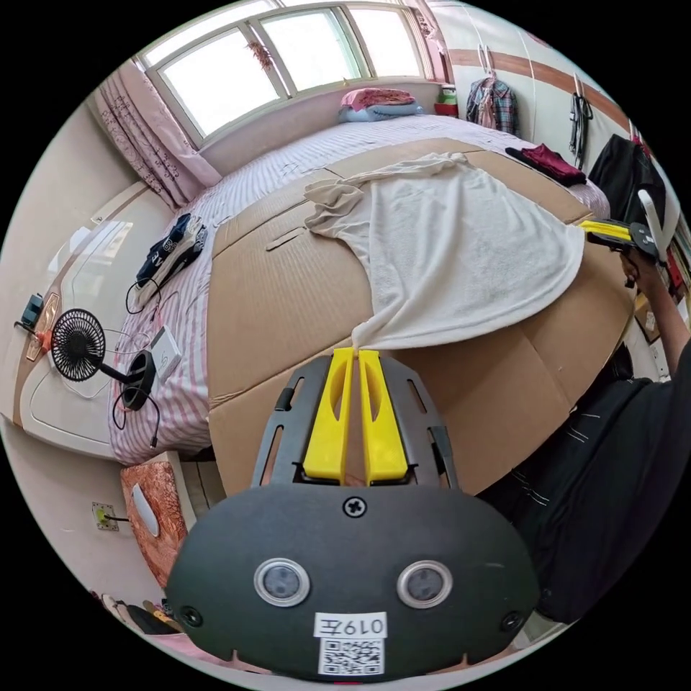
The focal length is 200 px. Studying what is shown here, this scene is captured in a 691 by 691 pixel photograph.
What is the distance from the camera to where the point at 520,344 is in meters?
0.219

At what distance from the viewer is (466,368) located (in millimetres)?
232

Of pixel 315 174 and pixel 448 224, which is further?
pixel 315 174

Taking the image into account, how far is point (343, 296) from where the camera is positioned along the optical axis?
12.64 inches

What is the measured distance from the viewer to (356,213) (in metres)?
0.409

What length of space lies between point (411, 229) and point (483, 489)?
43.9 cm

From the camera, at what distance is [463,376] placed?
0.229m

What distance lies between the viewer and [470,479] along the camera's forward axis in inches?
7.29

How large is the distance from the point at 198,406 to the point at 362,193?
0.646 meters

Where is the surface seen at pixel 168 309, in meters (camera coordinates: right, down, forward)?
(-0.607, -0.139, 0.517)

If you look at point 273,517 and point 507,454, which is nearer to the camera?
point 273,517

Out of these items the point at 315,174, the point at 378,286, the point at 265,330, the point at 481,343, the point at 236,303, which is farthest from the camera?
the point at 315,174

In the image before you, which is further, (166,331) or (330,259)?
(166,331)

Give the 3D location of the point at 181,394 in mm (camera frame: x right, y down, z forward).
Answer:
(-369, 95, 351)

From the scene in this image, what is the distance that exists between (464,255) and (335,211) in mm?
321

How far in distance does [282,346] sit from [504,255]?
412mm

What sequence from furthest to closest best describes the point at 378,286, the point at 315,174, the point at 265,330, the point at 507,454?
1. the point at 315,174
2. the point at 265,330
3. the point at 378,286
4. the point at 507,454

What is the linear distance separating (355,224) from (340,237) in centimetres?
4.9

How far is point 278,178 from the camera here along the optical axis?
765 millimetres

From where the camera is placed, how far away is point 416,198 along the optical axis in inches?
15.08

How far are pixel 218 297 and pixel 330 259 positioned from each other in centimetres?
29.6

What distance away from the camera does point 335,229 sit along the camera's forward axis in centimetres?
39.5

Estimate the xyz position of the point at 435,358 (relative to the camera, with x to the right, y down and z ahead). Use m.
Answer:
(0.114, 0.010, 0.249)
